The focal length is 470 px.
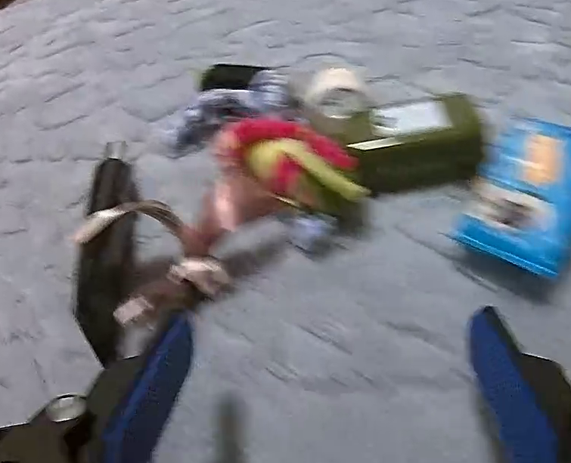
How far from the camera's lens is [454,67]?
268mm

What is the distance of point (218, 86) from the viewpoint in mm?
257

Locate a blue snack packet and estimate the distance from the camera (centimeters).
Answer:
(531, 199), 15.6 centimeters

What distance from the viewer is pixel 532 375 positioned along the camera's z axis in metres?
0.080

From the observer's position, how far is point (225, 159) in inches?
8.22

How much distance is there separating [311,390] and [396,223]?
78mm

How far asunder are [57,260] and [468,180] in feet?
0.642

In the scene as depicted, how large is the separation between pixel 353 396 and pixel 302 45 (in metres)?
0.259

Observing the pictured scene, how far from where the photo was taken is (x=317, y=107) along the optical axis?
0.220 meters

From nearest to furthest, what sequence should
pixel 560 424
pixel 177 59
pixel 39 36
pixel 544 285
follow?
1. pixel 560 424
2. pixel 544 285
3. pixel 177 59
4. pixel 39 36

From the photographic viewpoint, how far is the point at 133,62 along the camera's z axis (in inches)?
14.16

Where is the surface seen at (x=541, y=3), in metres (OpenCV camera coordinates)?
(0.229, -0.205, 0.338)

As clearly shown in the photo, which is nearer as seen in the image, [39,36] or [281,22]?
[281,22]

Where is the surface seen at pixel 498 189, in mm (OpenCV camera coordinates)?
(82, -16, 166)

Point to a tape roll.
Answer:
[340, 91]

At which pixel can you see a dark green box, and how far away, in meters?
[422, 141], 0.185 meters

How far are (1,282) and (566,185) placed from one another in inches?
10.15

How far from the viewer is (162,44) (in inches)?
14.80

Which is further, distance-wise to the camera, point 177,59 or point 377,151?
point 177,59

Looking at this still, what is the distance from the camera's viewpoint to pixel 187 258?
0.171 meters
